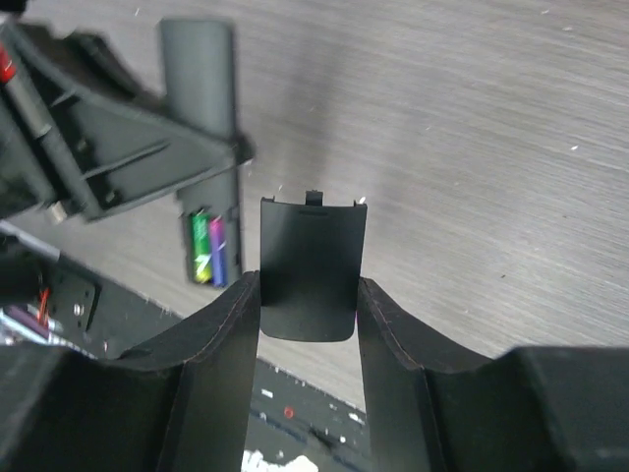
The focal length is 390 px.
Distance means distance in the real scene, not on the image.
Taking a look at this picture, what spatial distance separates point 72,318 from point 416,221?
1.348 ft

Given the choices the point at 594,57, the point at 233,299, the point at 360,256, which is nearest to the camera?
the point at 233,299

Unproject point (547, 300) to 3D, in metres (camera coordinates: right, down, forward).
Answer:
(0.193, 0.054, 0.317)

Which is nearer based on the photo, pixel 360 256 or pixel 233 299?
pixel 233 299

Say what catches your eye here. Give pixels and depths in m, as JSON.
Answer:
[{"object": "black battery cover", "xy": [310, 264], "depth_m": 0.142}]

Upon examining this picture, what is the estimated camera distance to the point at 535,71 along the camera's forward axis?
30.1cm

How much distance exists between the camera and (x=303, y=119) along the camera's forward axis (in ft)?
1.171

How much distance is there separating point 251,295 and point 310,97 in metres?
0.276

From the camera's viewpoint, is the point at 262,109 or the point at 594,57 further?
the point at 262,109

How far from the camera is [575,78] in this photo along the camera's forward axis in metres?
0.294

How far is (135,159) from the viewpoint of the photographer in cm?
20.3

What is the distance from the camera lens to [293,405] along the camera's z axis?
392mm

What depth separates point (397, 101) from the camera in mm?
332

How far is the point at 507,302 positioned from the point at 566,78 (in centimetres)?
18.4

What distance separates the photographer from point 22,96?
187 mm

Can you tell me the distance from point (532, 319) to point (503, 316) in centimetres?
2.2

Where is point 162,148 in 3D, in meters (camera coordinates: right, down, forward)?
(-0.080, -0.045, 0.199)

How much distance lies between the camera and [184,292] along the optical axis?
1.358 feet
